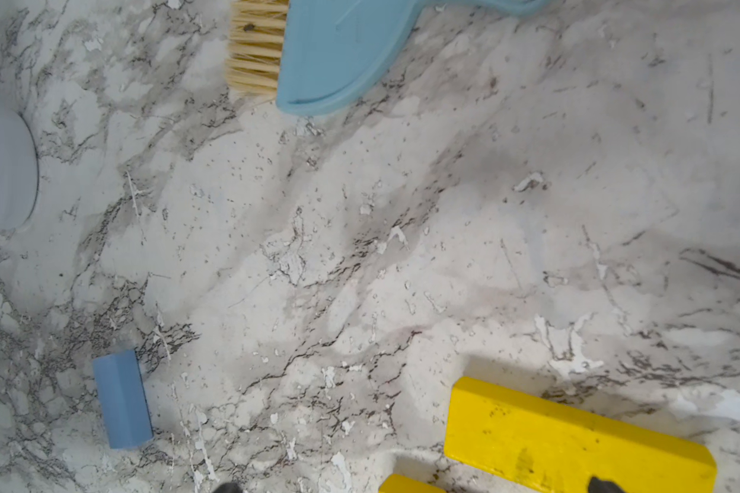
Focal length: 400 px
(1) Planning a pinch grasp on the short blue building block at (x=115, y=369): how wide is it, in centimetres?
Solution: 2.9
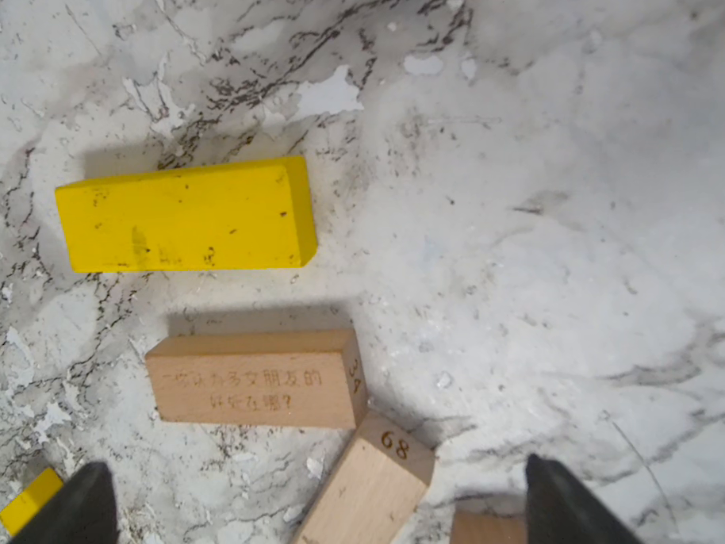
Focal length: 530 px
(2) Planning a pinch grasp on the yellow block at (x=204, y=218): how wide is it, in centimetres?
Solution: 3.1
